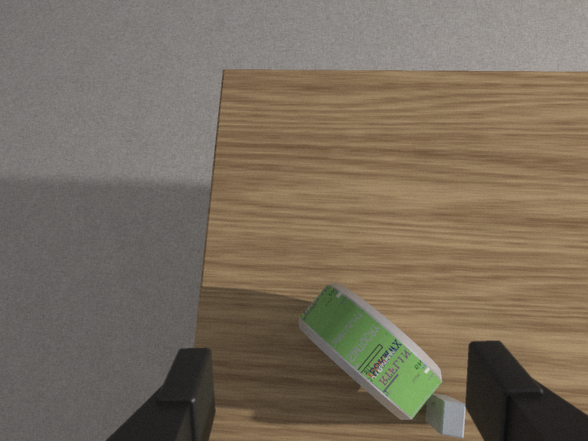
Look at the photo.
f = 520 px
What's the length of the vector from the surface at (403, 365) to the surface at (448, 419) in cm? Around 4.5 cm.
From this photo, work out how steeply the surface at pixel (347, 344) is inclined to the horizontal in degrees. Around 15°.
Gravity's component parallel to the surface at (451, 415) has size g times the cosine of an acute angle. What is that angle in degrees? Around 90°.
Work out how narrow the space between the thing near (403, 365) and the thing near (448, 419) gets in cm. Around 0.5 cm.
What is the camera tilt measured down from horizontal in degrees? Around 75°.
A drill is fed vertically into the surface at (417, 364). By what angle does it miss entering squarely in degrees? Around 34°.
